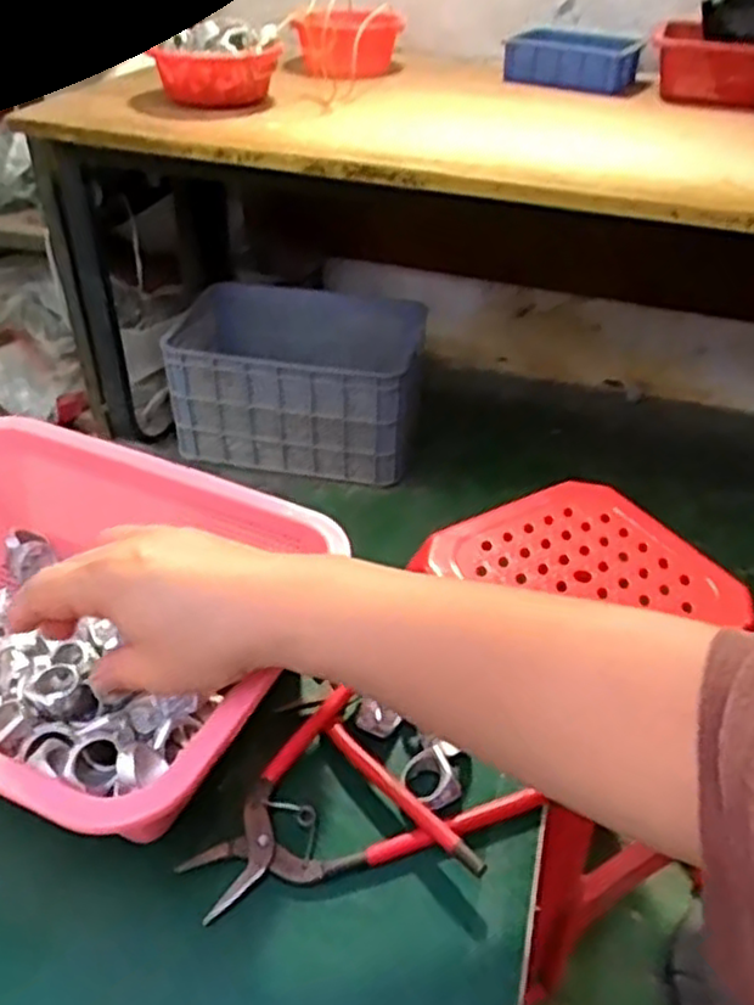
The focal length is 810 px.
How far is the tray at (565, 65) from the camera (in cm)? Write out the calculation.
Opposite edges: (504, 49), (638, 67)
True size ≈ 24.8 cm
Apparent size = √((638 − 504)² + (67 − 49)²) = 135 px
Distance = focal length × true size ÷ apparent size = 810 × 24.8 ÷ 135 = 148.8 cm
